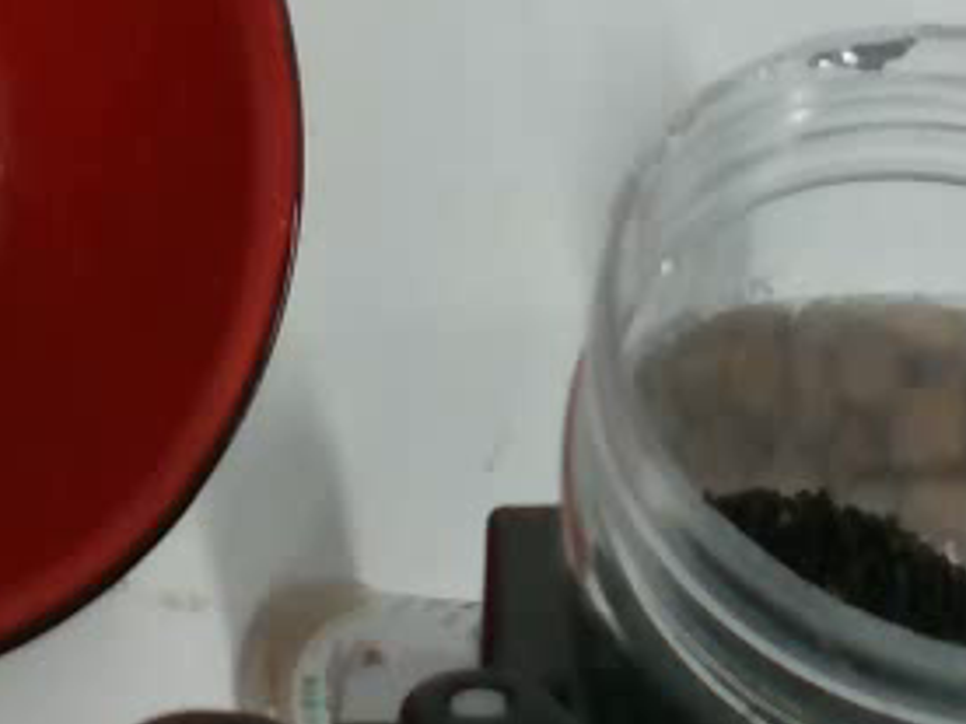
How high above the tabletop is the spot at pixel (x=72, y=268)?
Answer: 33 mm
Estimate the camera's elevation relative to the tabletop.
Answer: 305 mm
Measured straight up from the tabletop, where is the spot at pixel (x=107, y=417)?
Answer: 49 mm
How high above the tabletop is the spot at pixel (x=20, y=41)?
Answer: 23 mm
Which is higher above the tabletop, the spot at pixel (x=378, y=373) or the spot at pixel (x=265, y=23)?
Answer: the spot at pixel (x=265, y=23)
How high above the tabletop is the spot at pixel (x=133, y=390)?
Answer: 50 mm
